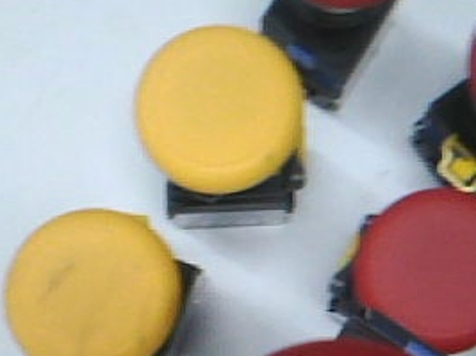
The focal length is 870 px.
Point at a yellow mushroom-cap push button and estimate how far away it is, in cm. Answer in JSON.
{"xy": [218, 111], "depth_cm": 19.6}
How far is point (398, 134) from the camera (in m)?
0.276
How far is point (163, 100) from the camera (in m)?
0.196
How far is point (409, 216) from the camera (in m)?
0.197
